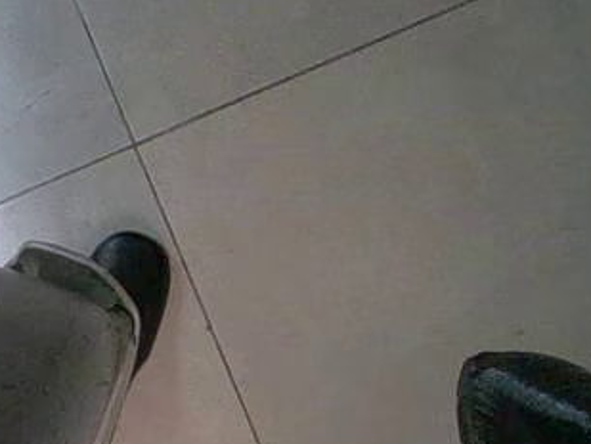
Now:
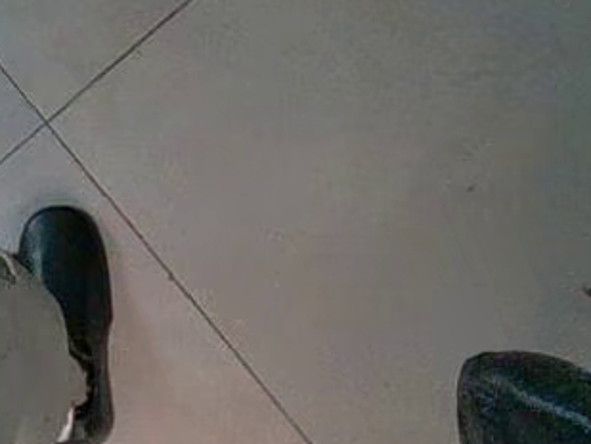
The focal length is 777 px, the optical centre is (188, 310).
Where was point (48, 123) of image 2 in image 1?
[136, 146]
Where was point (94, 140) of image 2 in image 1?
[175, 176]
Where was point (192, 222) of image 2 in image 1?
[244, 282]
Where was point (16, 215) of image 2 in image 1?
[83, 225]
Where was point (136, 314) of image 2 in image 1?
[164, 353]
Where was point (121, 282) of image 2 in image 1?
[159, 318]
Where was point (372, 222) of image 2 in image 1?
[415, 334]
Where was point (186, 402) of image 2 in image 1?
out of view
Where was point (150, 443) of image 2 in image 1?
out of view
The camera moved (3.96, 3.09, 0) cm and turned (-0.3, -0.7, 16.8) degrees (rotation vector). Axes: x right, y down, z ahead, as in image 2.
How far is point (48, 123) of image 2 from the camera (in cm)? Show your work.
Match in image 1: (136, 146)
Lens distortion: small
With the camera's turn undone = (136, 146) rotated by (0.3, 0.7, -16.8) degrees = (100, 163)
Disparity in x = 100 - 48 = 52 px
Pixels from centre = 100 - 188 = -88 px
Depth = (focal length * move right - pixels from centre * move ahead) / disparity = (777 * 3.96 - (-88) * 0) / 52 = (3076.92 - 0) / 52 = 3076.92 / 52 = 59.2 cm
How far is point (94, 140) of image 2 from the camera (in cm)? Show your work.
Match in image 1: (175, 176)
Lens distortion: small
With the camera's turn undone = (175, 176) rotated by (0.3, 0.7, -16.8) degrees = (146, 180)
Disparity in x = 146 - 94 = 52 px
Pixels from centre = 146 - 188 = -42 px
Depth = (focal length * move right - pixels from centre * move ahead) / disparity = (777 * 3.96 - (-42) * 0) / 52 = (3076.92 - 0) / 52 = 3076.92 / 52 = 59.2 cm
